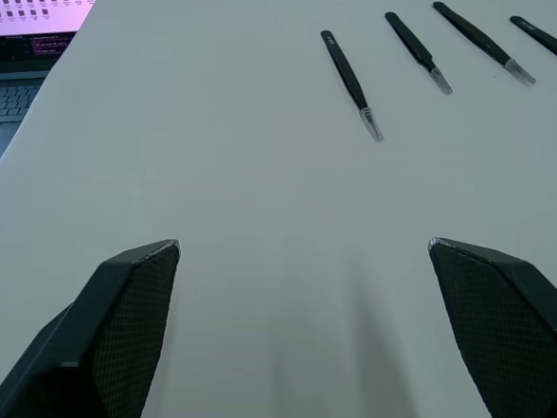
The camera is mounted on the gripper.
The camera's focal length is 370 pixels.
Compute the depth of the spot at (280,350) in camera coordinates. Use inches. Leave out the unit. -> 5.3
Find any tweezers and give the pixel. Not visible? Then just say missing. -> (350,81)
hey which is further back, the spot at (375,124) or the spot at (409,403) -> spot at (375,124)
